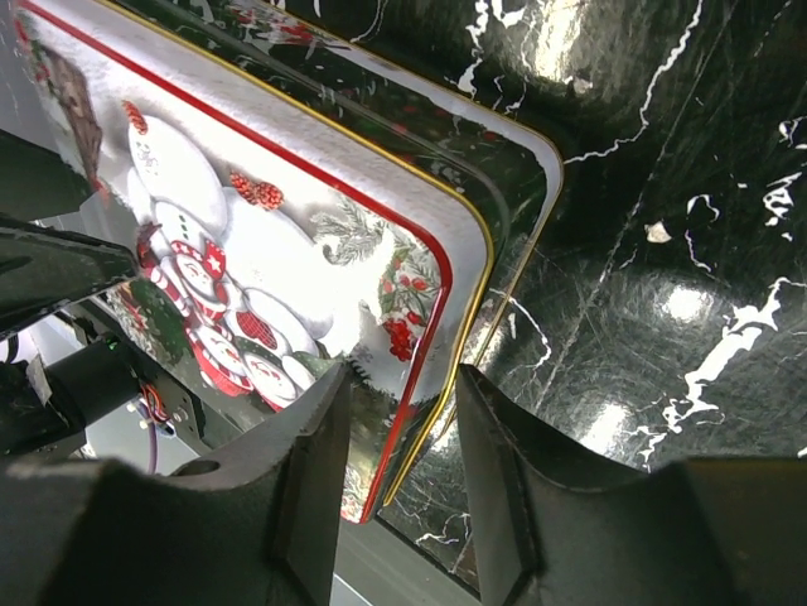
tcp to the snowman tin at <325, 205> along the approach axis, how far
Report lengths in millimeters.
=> Looks like 14 millimeters.
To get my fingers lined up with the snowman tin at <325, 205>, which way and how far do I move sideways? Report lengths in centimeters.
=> Best guess: 1.8 centimeters to the left.
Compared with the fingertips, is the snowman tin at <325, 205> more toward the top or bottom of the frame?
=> The snowman tin at <325, 205> is nearer the top of the frame than the fingertips.
